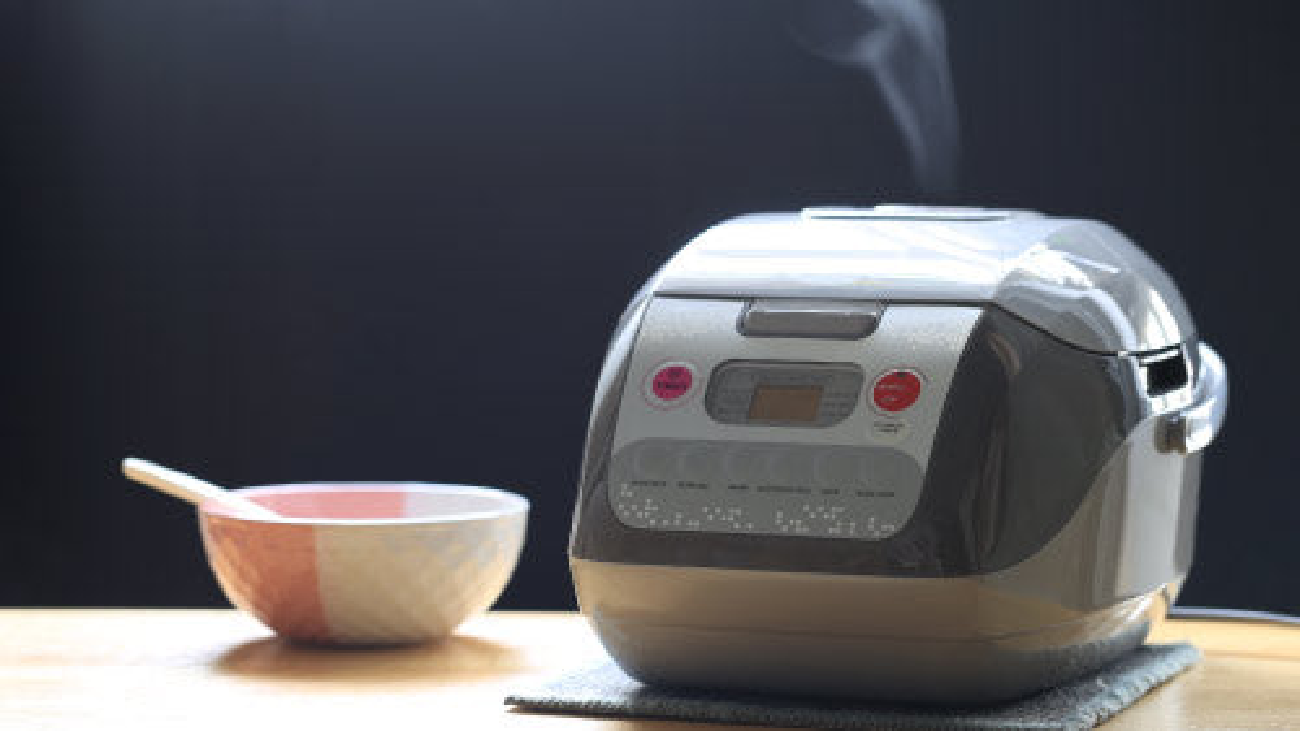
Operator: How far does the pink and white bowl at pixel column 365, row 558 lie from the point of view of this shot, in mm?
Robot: about 1893 millimeters
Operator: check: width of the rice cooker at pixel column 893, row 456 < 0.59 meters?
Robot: yes
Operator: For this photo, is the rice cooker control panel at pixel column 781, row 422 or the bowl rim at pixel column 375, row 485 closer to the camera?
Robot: the rice cooker control panel
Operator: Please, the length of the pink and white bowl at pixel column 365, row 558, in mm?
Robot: about 187 millimeters
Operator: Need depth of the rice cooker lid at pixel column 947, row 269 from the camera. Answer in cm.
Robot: about 170.6 centimeters
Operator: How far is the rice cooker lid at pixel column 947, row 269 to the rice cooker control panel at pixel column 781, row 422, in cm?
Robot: about 12.5 centimeters
